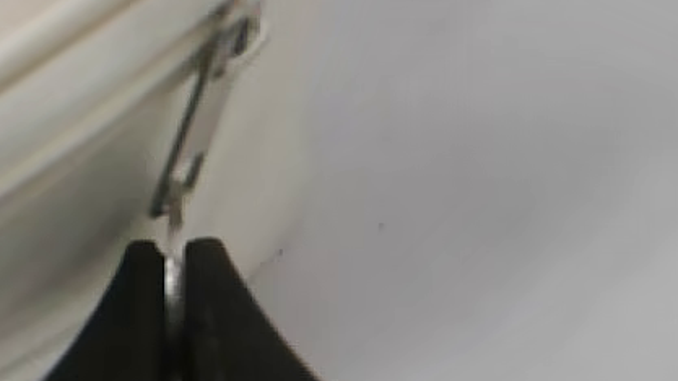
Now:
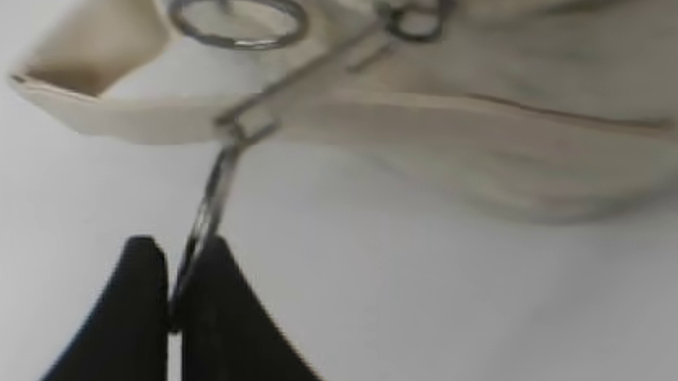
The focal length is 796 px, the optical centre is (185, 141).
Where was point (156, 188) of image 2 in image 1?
out of view
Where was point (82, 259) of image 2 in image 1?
out of view
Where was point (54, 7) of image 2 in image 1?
out of view
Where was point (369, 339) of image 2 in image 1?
out of view
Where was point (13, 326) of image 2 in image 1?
out of view
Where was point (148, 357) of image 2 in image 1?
on the gripper
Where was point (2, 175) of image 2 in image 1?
out of view
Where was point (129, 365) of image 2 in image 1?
on the gripper
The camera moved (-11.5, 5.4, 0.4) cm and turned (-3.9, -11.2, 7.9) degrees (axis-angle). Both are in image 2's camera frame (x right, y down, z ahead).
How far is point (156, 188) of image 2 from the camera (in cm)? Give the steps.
In image 1: out of view, so can't triangulate
Depth ≈ 22.5 cm
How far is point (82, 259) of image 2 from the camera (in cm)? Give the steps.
In image 1: out of view, so can't triangulate
Depth ≈ 22.9 cm
